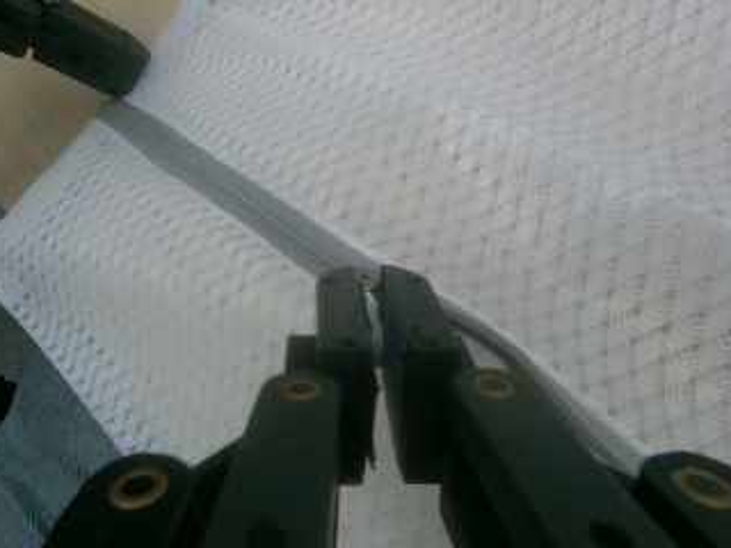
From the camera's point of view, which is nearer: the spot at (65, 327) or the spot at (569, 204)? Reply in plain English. Of the spot at (569, 204) and the spot at (65, 327), the one nearer the lens is the spot at (569, 204).
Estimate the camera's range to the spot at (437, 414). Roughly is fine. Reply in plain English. The picture puts the spot at (437, 414) at a depth of 3 inches.
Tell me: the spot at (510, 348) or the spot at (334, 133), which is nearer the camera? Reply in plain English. Between the spot at (510, 348) and the spot at (334, 133), the one closer to the camera is the spot at (510, 348).
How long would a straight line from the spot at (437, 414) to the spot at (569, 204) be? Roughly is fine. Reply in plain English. The 3D distance between the spot at (437, 414) and the spot at (569, 204) comes to 4 inches.
